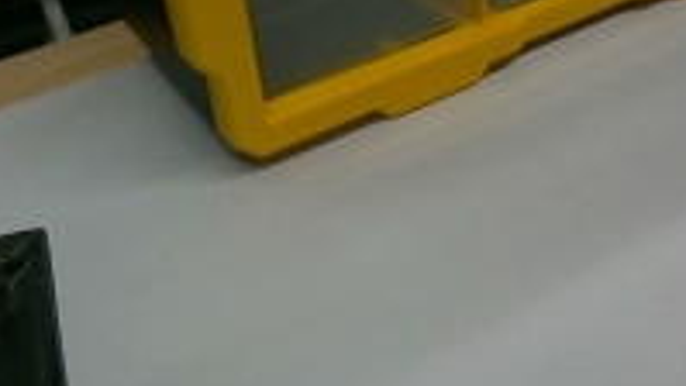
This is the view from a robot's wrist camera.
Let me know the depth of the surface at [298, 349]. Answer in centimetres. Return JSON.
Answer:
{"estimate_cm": 24.8}
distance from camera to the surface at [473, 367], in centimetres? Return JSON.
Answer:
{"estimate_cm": 23.7}
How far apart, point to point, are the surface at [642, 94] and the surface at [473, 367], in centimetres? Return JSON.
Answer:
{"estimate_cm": 17.7}
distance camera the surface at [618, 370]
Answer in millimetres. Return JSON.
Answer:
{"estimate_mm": 230}
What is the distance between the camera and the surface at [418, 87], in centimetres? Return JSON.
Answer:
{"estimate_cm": 34.3}
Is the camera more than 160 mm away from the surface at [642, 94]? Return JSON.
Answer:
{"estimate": true}
